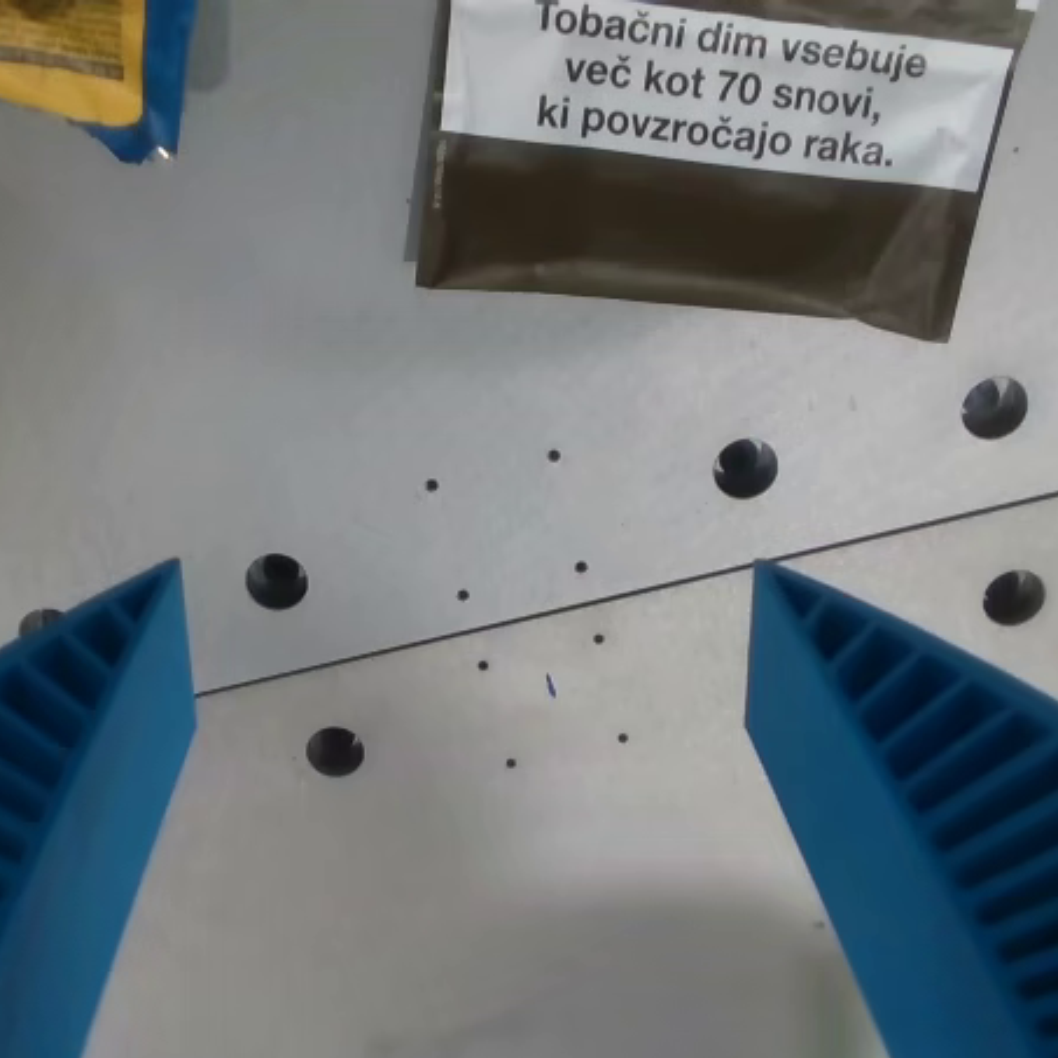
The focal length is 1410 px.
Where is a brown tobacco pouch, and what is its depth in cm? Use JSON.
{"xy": [715, 164], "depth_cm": 36.2}
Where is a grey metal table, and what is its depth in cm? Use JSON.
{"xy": [493, 935], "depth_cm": 47.2}
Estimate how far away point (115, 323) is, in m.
0.383
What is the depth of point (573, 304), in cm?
38.3
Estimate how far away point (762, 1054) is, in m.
0.496
